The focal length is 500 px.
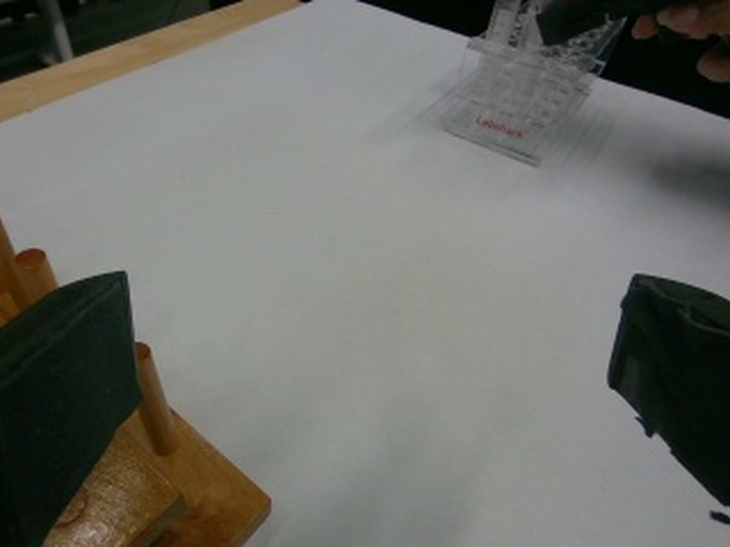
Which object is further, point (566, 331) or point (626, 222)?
point (626, 222)

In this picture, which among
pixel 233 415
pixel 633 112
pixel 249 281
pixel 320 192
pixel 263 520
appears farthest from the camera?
pixel 633 112

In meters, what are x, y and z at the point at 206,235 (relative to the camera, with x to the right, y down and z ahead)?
(-0.095, -0.022, 0.290)

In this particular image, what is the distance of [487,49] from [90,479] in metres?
0.360

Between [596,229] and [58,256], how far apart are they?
1.096 feet

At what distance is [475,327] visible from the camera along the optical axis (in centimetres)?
26.8

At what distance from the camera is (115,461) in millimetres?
111

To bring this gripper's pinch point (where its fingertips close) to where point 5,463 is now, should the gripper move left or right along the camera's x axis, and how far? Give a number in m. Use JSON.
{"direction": "left", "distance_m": 0.042}

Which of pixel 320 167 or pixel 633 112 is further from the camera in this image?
pixel 633 112

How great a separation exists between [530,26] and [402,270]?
218 millimetres

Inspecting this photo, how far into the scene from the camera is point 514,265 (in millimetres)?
306

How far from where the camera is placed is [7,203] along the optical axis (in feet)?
0.936

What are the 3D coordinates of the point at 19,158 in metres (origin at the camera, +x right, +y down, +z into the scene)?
(-0.234, -0.078, 0.316)

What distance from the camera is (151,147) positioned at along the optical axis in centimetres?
34.4

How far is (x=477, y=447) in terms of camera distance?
0.220 metres

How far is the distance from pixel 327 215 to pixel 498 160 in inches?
5.97

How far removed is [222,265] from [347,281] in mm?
71

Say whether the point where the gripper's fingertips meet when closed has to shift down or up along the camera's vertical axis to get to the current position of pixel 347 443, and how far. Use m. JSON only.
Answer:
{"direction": "down", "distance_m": 0.065}

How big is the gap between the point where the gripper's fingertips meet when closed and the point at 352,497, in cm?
11.7

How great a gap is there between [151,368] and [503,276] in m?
0.212

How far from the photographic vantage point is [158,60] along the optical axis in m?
0.480

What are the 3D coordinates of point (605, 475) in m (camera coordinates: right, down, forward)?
(0.102, 0.086, 0.219)

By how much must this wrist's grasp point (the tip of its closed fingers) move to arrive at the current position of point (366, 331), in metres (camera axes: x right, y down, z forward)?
(0.000, 0.022, 0.143)

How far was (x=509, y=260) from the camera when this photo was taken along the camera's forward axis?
0.308 meters

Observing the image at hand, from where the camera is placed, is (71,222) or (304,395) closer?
(304,395)

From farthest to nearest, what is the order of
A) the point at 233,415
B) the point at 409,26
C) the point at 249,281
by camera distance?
the point at 409,26, the point at 249,281, the point at 233,415

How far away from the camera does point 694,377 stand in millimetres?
73
